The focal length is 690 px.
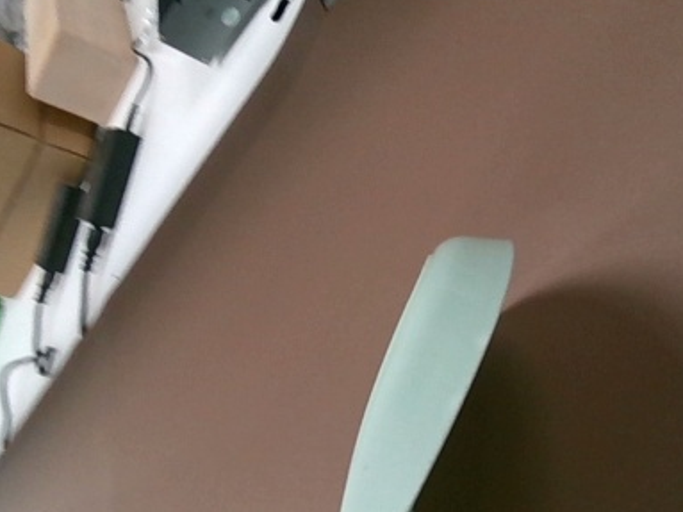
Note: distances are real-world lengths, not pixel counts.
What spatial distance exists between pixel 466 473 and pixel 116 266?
1.751 ft

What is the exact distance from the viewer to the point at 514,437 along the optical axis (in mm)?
275

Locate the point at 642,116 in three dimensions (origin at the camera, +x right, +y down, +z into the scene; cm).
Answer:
(12.0, -5.5, 27.2)

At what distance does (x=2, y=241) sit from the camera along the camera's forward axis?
939 mm

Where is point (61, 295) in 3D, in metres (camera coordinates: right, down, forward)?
(-0.333, 0.049, 0.853)

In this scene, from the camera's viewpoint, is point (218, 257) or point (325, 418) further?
point (218, 257)

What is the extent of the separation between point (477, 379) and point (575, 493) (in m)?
0.070

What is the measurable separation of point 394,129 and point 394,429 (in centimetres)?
27.3

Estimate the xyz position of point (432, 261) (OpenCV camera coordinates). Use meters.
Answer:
(0.025, 0.002, 0.191)

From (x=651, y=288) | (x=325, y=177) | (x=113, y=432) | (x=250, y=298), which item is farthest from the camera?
(x=113, y=432)

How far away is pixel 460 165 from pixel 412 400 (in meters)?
0.212

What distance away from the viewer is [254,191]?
1.725 feet

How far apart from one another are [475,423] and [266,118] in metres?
0.325

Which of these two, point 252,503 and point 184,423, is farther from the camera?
point 184,423

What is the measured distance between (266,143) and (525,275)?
285 millimetres

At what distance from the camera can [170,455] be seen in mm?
518

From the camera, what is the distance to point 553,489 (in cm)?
25.3

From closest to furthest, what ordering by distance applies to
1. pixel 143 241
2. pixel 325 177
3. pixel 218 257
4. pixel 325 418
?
pixel 325 418 → pixel 325 177 → pixel 218 257 → pixel 143 241

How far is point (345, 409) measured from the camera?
366mm

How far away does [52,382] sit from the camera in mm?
791

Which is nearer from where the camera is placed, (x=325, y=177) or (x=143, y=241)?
(x=325, y=177)

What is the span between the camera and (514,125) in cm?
32.8

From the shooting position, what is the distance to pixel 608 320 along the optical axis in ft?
0.843
